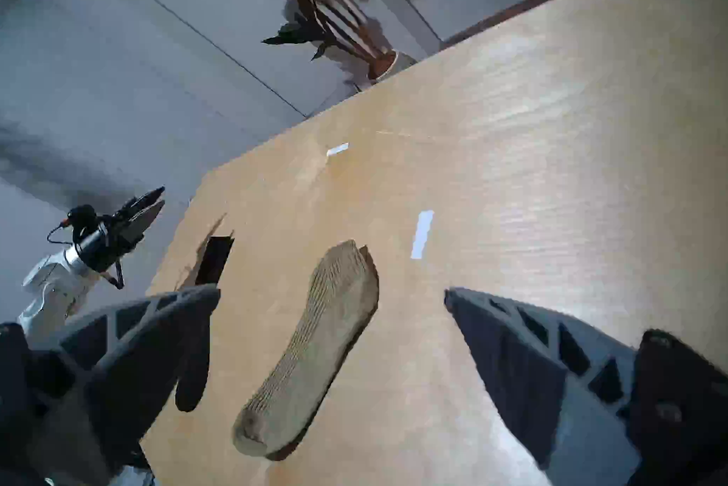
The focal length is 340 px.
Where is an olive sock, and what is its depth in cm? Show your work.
Pixel: (315, 349)
Edge pixels: (257, 456), (367, 248)
Size in pixels = √((367 − 257)² + (456 − 248)²) = 235 px
Physical size ≈ 21.1 cm
Depth = focal length × physical size ÷ size in pixels = 340 × 21.1 ÷ 235 = 30.5 cm
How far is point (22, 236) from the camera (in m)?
1.769
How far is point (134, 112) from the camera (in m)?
2.338
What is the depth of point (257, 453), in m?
0.275
